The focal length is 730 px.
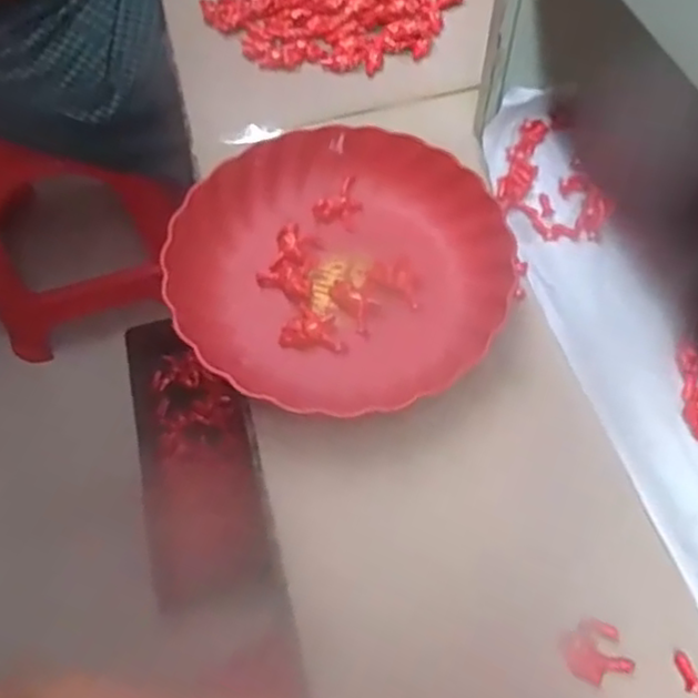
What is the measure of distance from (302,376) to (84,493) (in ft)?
2.47

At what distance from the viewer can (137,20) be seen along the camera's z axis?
901mm

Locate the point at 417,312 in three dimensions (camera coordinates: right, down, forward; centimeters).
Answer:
(4.9, -2.8, 52.7)

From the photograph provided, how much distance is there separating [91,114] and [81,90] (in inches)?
1.42

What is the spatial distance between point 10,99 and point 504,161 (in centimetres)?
67.3

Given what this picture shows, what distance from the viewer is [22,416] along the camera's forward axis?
1.30 metres

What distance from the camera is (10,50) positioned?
83.7cm

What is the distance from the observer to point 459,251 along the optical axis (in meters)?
0.53

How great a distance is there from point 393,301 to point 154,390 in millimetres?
802

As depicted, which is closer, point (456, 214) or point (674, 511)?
point (674, 511)

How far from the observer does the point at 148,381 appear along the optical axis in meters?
1.25

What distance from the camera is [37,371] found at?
1290 millimetres

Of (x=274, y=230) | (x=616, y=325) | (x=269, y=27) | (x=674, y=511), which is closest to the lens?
(x=674, y=511)

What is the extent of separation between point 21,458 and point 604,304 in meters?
1.12

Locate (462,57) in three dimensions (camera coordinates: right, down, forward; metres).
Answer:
(0.110, -0.284, 0.686)

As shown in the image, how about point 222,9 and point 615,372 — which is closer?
point 615,372

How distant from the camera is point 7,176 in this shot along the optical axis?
3.454 ft

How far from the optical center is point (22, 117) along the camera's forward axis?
38.13 inches

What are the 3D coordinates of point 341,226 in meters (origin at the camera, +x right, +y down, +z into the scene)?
(-0.006, -0.099, 0.581)

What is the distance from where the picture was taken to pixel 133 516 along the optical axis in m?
1.16

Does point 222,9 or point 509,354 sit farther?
point 222,9

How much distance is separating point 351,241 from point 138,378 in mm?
773

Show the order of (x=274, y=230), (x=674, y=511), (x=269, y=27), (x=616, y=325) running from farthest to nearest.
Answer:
(x=269, y=27) → (x=274, y=230) → (x=616, y=325) → (x=674, y=511)
